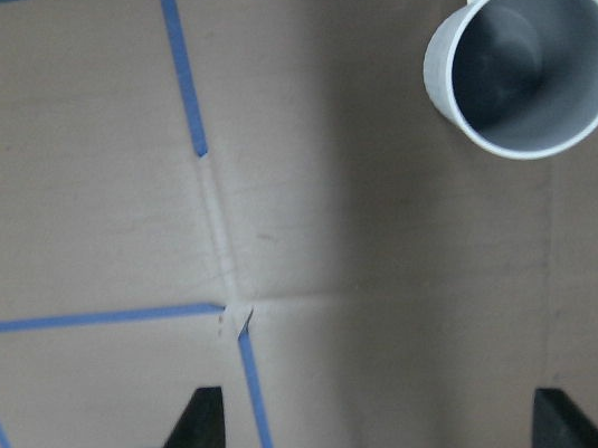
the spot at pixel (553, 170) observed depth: 35.6 centimeters
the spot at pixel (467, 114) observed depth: 34.6 centimeters
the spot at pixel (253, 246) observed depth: 39.7 centimeters
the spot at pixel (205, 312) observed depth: 42.1 centimeters
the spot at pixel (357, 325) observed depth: 41.4 centimeters
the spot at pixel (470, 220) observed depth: 37.4 centimeters
